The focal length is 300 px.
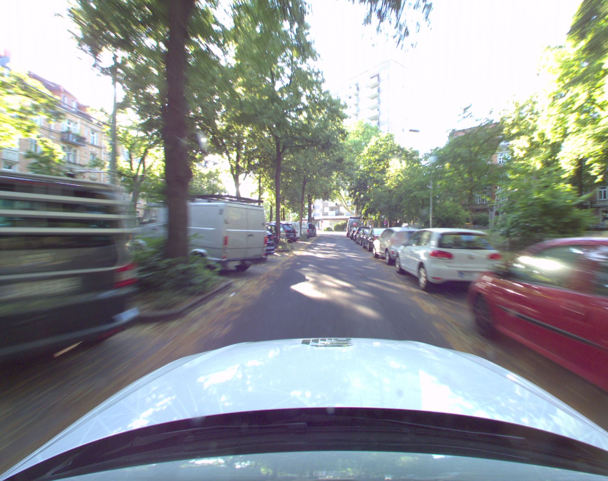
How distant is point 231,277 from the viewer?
8.59 metres

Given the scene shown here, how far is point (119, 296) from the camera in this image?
3583 mm

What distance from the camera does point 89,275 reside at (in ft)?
10.8

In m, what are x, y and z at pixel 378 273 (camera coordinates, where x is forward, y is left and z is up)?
(9.34, -2.31, -1.00)

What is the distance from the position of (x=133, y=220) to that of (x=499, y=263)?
438cm

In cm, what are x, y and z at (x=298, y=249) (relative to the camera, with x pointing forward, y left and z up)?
(1883, 31, -52)

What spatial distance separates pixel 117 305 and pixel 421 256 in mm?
6083

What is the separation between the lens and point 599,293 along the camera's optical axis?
2398 mm

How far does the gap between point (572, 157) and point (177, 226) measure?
27.7 metres

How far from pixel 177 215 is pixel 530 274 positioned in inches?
230

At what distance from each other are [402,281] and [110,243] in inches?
266

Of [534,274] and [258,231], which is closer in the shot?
[534,274]

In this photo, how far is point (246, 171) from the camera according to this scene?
2842 centimetres

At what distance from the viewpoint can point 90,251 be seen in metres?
3.31

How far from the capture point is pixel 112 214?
3402 millimetres

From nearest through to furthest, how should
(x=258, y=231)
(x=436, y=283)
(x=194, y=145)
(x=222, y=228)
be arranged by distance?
(x=194, y=145)
(x=436, y=283)
(x=222, y=228)
(x=258, y=231)

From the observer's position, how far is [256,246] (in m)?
9.45

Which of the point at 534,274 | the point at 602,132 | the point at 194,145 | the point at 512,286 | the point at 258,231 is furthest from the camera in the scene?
the point at 602,132

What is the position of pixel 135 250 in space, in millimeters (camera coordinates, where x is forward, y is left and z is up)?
(3599, 1901, -102)

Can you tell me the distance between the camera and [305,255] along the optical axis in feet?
50.2

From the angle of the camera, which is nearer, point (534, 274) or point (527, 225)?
point (534, 274)

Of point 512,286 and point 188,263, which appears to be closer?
point 512,286

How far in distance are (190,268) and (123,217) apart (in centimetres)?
340
